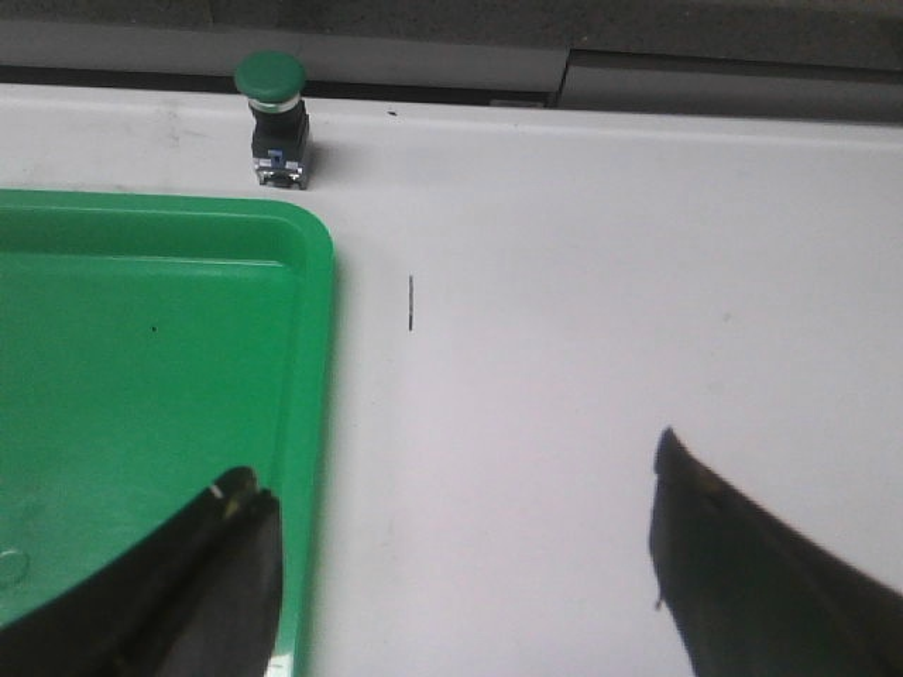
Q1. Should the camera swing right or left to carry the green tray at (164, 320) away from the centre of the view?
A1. right

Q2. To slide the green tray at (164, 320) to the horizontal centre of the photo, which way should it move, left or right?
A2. right

